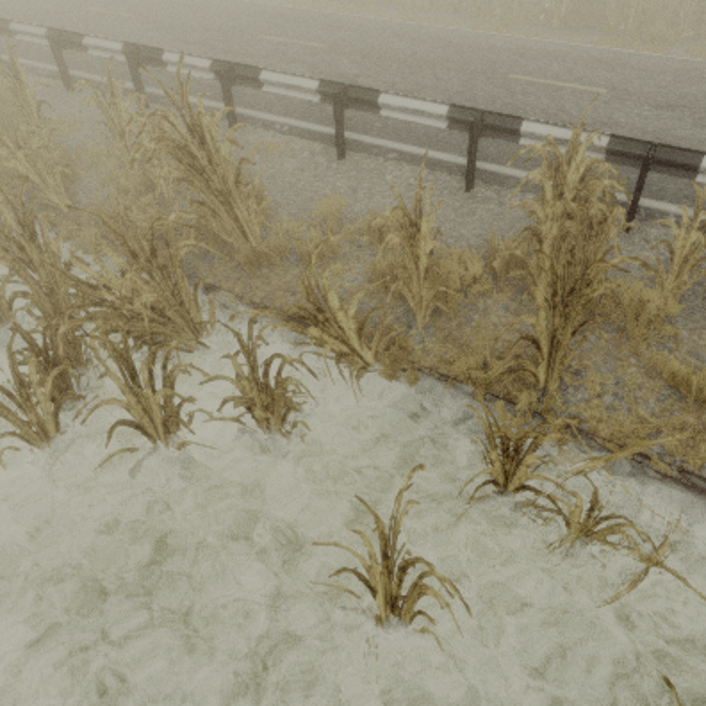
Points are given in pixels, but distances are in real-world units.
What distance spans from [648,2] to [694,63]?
4249mm

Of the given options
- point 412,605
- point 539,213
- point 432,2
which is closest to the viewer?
point 412,605

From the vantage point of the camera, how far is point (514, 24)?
14324 millimetres

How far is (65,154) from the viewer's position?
7.78 meters

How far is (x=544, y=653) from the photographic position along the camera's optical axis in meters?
3.68

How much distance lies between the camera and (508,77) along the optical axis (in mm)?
10137

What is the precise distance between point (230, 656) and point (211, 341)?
115 inches

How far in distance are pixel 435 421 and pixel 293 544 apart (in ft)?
5.10

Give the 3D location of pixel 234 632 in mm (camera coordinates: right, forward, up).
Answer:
(-805, 3966, -1934)

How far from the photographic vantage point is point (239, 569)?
432 cm

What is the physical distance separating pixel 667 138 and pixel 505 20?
8363 millimetres

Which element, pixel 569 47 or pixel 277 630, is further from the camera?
pixel 569 47

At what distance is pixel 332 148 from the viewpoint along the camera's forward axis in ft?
27.7

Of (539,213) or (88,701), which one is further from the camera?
(539,213)

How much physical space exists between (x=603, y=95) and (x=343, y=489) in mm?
8182

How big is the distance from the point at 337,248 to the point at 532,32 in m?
10.8

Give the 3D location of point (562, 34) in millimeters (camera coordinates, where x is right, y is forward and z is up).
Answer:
(5182, 13861, 7791)

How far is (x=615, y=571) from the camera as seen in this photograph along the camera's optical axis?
404 centimetres

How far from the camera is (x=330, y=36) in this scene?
12.8 m

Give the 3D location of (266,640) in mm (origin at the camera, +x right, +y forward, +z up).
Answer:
(-577, 3902, -1973)

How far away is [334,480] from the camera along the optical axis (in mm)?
4908

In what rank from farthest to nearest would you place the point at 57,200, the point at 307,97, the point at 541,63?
the point at 541,63, the point at 307,97, the point at 57,200

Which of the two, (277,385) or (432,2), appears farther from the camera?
(432,2)
